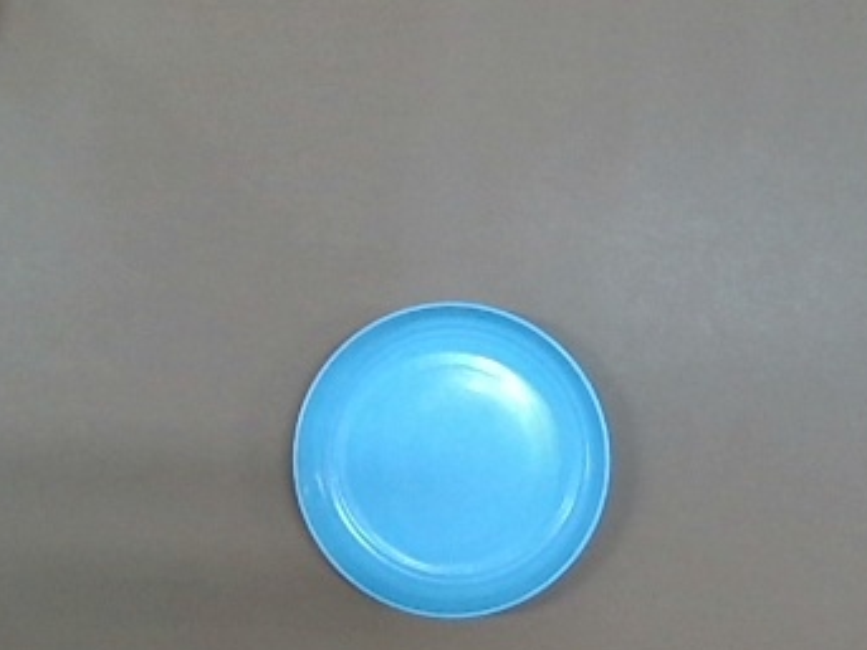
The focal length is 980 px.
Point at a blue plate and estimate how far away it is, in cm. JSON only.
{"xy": [453, 459], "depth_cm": 63.0}
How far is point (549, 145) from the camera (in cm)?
62.3
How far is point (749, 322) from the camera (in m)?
0.63
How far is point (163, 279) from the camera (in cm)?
63.4
